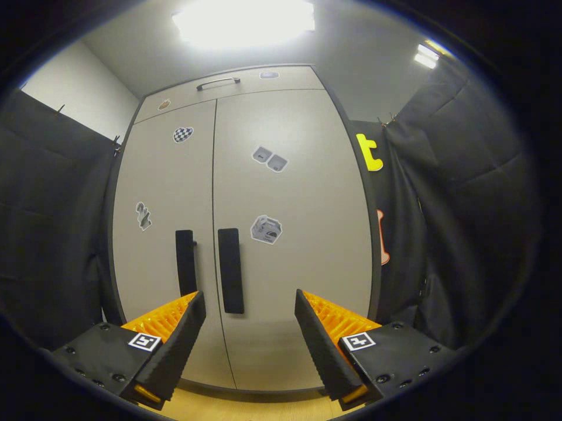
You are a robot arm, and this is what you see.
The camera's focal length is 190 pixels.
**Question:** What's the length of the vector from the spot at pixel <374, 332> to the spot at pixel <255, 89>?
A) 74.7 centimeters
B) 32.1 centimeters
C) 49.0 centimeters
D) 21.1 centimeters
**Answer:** C

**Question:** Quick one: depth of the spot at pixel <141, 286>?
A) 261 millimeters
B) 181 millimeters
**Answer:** A

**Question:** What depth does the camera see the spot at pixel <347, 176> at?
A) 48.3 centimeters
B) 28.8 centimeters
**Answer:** B

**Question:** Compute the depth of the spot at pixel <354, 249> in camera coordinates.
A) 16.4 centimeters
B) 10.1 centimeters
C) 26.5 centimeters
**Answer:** C

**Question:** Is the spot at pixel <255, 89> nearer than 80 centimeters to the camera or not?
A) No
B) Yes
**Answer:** B

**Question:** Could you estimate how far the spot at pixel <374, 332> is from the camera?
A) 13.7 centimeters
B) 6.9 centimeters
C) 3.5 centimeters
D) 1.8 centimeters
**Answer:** B

